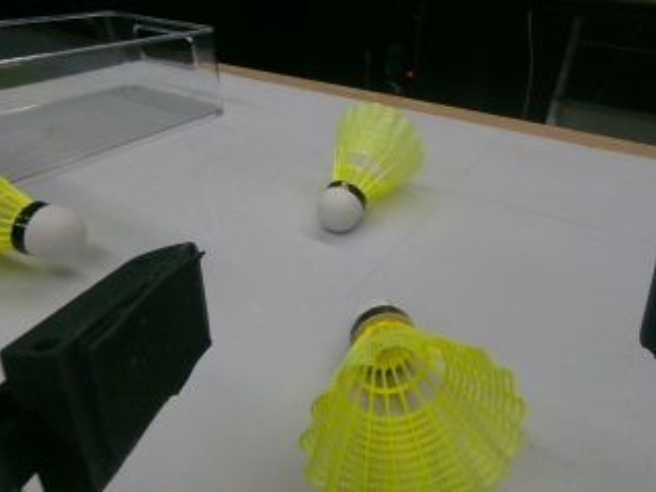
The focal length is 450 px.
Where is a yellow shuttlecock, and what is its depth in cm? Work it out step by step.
Pixel: (380, 148)
Opposite edges: (362, 217), (389, 107)
Apparent span = √((389 − 362)² + (217 − 107)²) = 113 px
Physical span ≈ 7.3 cm
Distance = focal length × physical span ÷ apparent span = 450 × 7.3 ÷ 113 = 29.1 cm
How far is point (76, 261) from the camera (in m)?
0.239
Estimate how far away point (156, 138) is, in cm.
38.2
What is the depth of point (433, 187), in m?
0.327
